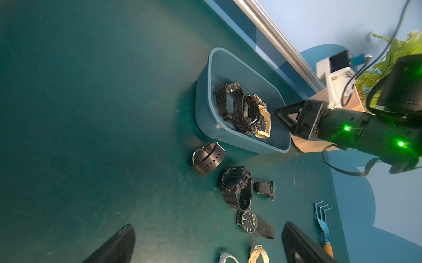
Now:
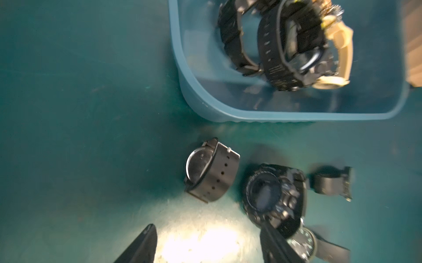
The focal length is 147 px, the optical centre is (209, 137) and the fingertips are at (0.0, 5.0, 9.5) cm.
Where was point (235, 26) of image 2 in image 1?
[224, 97]
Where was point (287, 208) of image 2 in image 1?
[244, 182]
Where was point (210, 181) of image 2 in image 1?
[209, 160]
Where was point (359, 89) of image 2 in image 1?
[274, 141]
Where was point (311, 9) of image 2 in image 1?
[254, 101]
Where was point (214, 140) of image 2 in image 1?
[210, 144]
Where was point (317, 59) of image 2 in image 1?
[256, 120]
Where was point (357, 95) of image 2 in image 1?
[274, 143]
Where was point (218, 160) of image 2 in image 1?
[215, 151]
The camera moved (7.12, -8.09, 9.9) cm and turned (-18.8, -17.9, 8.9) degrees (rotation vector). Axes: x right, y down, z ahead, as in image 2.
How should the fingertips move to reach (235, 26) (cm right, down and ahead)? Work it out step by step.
In image 1: (224, 97)
Lens distortion: small
Corrected for the turn = (224, 97) rotated by (18.8, 17.9, -8.9) degrees = (268, 24)
Shift in x = 268 − 235 = 33 px
Pixels from centre = 268 − 209 = 59 px
Depth = (focal length × move right − pixels from centre × move ahead) ÷ shift = (147 × 7.12 − 59 × 9.9) ÷ 33 = (1046.64 − 584.1) ÷ 33 = 462.54 ÷ 33 = 14.0 cm
Right of the camera ≈ 2.5 cm
Down from the camera ≈ -9.9 cm
Offset = (right, down, depth) − fingertips = (2.5, -9.9, 14.0) − (0.0, 5.0, 9.5) = (2.5, -14.9, 4.5) cm
Is that point where the fingertips would close? no
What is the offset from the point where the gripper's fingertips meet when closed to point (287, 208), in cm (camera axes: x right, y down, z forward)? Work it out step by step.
In image 1: (244, 182)
Lens distortion: small
Corrected for the turn = (244, 182) rotated by (18.8, 17.9, -8.9) degrees = (299, 125)
Shift in y = 125 − 208 = -83 px
Pixels from centre = 125 − 137 = -12 px
Depth = (focal length × move down − pixels from centre × move ahead) ÷ shift = (147 × (-8.09) − (-12) × 9.9) ÷ (-83) = (-1189.23 − (-118.8)) ÷ (-83) = -1070.43 ÷ (-83) = 12.9 cm
Right of the camera ≈ 6.9 cm
Down from the camera ≈ 5.8 cm
Offset = (right, down, depth) − fingertips = (6.9, 5.8, 12.9) − (0.0, 5.0, 9.5) = (6.9, 0.8, 3.4) cm
Is that point where the fingertips would close? no
